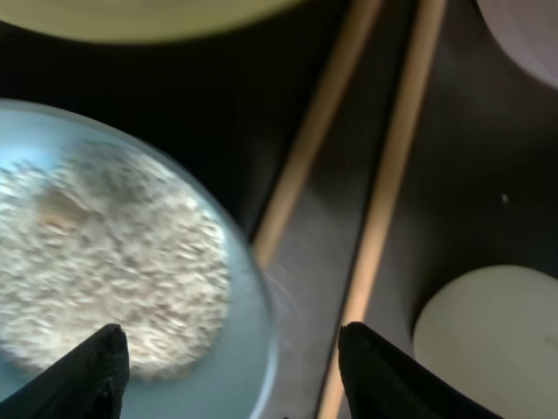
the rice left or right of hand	left
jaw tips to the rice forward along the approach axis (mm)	38
